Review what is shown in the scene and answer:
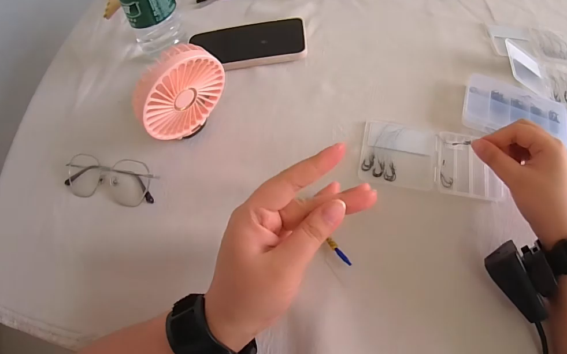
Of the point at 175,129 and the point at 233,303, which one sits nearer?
the point at 233,303

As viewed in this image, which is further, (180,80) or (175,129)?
(175,129)

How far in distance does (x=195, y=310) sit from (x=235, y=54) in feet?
0.98

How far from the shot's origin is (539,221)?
0.727 ft

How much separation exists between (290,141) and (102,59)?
12.98 inches

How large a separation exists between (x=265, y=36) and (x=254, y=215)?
283mm

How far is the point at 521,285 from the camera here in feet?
0.72

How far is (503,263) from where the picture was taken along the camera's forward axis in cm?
22.7

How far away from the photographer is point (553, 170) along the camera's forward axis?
0.21m

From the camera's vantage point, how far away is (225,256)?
0.688ft

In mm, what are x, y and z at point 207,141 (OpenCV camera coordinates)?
(-79, -37, 364)

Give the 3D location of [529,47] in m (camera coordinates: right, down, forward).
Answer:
(0.333, -0.188, 0.382)

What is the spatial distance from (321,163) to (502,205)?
0.21 metres

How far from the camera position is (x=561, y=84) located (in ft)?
1.14

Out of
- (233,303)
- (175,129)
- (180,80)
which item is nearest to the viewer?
(233,303)

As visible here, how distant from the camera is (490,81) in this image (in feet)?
1.17

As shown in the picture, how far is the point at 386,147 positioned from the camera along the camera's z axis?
0.33 meters

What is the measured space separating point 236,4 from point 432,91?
300mm

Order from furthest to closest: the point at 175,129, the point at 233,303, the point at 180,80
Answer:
the point at 175,129, the point at 180,80, the point at 233,303

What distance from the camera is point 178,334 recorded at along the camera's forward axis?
0.680 ft

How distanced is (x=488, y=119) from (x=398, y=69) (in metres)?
0.12

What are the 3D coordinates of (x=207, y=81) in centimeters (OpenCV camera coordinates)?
(-7.2, -8.6, 31.1)
